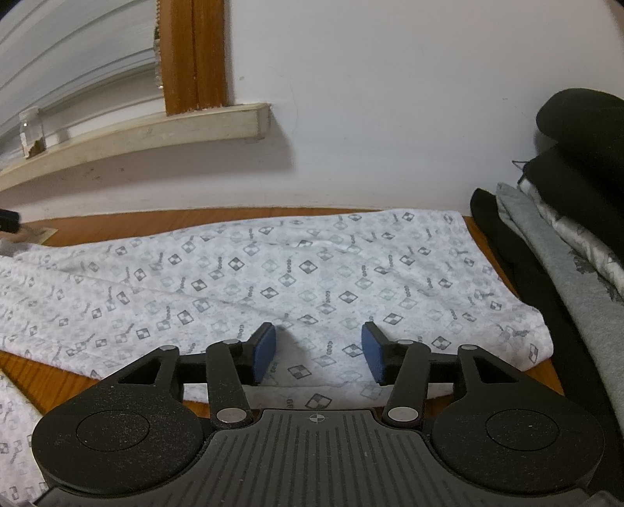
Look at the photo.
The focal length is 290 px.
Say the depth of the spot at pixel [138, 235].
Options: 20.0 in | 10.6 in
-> 10.6 in
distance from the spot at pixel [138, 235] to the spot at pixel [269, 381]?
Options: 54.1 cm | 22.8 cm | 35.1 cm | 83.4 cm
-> 22.8 cm
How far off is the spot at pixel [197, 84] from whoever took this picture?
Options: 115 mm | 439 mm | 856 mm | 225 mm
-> 225 mm
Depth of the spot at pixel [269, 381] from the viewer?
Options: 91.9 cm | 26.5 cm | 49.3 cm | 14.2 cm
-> 14.2 cm
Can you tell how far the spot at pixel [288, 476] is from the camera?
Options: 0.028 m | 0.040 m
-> 0.040 m
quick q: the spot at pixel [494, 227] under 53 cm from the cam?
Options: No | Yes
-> Yes
